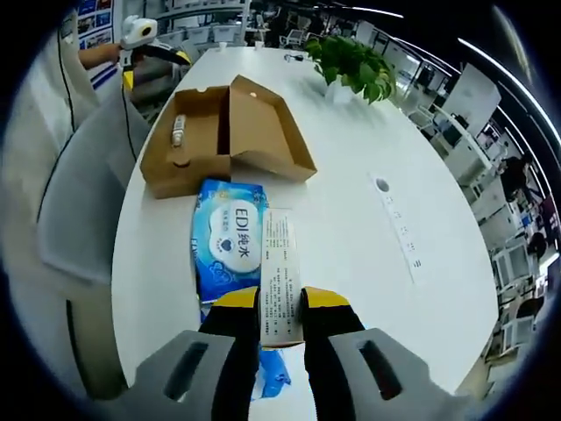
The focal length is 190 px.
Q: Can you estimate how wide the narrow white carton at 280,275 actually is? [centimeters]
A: It's about 2.7 centimeters across.
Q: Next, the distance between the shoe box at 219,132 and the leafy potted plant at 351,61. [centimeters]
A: About 49.3 centimeters apart.
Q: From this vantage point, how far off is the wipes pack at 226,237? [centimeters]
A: I'd say 24.0 centimeters.
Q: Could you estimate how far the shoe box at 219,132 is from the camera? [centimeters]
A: Depth: 41.3 centimeters.
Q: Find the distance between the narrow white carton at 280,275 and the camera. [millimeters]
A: Estimated at 119 millimeters.
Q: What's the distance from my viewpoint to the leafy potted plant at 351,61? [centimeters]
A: About 44.6 centimeters.
